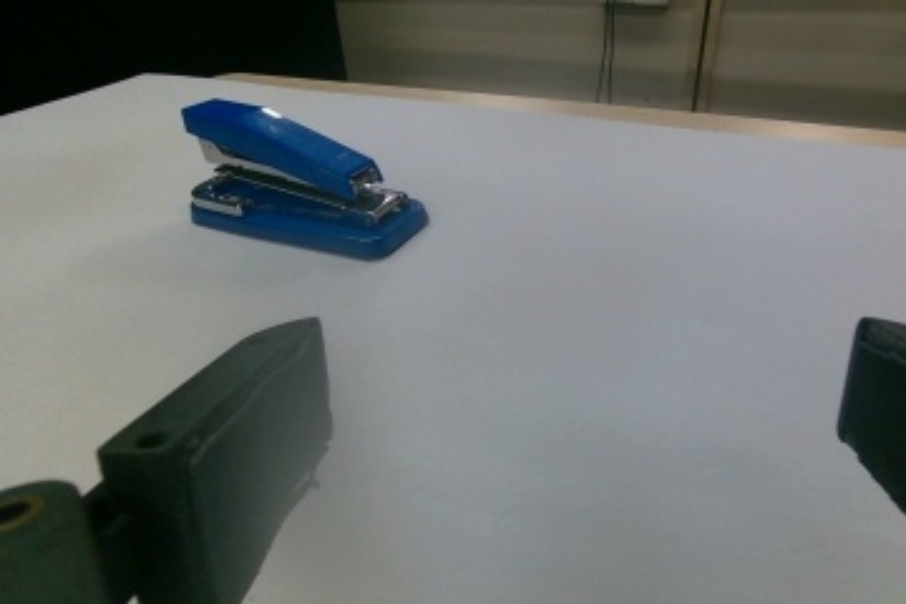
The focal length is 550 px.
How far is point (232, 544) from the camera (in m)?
0.07
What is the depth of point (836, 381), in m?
0.19
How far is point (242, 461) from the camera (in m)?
0.07
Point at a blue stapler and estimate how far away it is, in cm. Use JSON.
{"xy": [295, 192], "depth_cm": 27.7}
